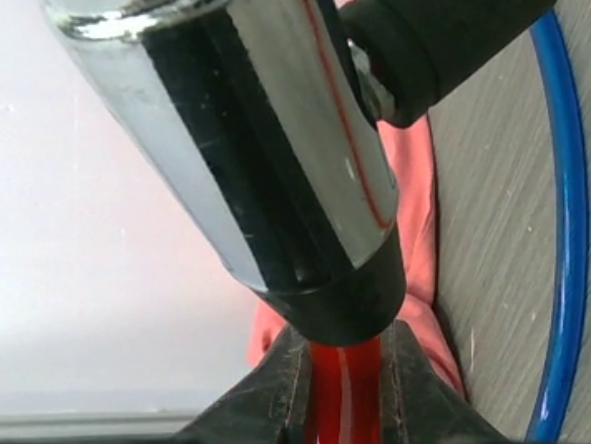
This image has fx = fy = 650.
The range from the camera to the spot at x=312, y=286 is 8.4 centimetres.
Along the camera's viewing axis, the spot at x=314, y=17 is 6.3 centimetres out.
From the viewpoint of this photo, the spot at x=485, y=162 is 35.2 centimetres away.
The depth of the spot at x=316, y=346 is 10.8 centimetres.
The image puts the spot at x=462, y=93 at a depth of 38.3 centimetres.
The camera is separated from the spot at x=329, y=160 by 7.2 centimetres.
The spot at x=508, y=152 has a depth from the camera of 33.1 centimetres.
